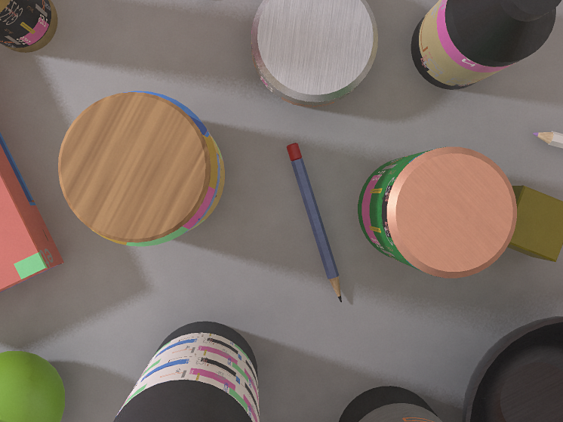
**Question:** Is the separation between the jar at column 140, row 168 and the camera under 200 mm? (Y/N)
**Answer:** N

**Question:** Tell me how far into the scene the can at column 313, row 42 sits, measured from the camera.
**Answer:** 434 mm

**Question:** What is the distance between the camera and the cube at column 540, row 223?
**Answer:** 439 mm

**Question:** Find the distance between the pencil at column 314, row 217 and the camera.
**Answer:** 464 mm

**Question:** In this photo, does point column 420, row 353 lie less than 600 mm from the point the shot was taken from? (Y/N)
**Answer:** Y

